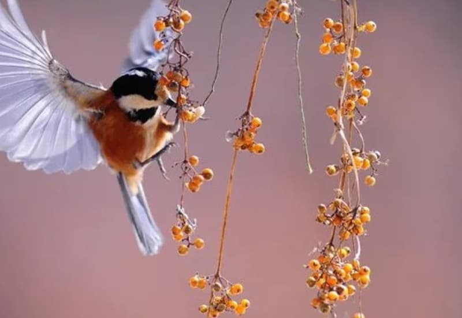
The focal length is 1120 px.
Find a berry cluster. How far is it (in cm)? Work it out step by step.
Position in the image: (185, 233)
Edges: (177, 206), (189, 251)
Size in the image = sqrt((189 - 177)**2 + (251 - 206)**2) = 47 px
Actual size ~ 2.4 cm
Distance = focal length * actual size / size in the image = 1120 * 2.4 / 47 = 57.2 cm
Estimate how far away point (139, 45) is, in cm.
71.8
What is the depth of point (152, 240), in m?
0.75
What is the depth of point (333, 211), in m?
0.56
